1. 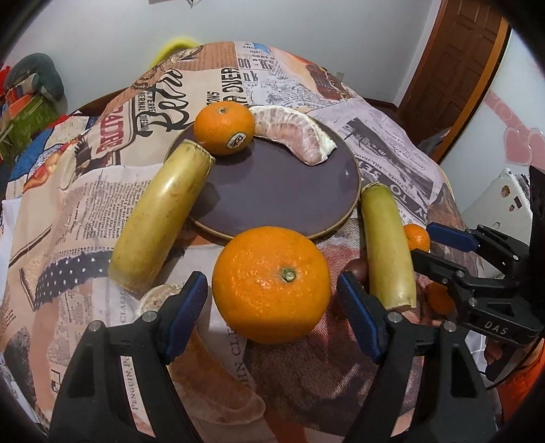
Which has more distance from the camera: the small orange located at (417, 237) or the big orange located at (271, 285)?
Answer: The small orange
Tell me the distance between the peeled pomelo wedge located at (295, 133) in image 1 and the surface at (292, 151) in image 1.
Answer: 0.021 m
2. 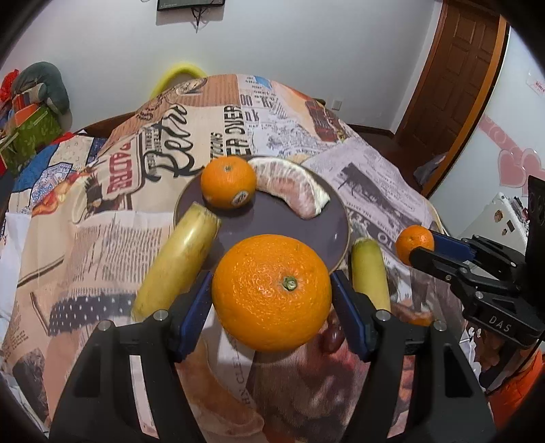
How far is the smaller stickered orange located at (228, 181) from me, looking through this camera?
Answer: 0.208 m
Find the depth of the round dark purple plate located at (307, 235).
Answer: 0.230 m
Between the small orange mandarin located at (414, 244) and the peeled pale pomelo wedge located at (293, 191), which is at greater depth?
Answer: The peeled pale pomelo wedge
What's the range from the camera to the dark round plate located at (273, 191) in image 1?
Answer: 0.189 m
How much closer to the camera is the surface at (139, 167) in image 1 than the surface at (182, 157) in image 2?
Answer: 0.119 m
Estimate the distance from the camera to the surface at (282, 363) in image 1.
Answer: 0.105 m
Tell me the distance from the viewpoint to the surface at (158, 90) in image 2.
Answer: 1.018 m
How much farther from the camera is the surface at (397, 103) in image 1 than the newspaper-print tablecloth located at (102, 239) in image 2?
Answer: 1.576 m
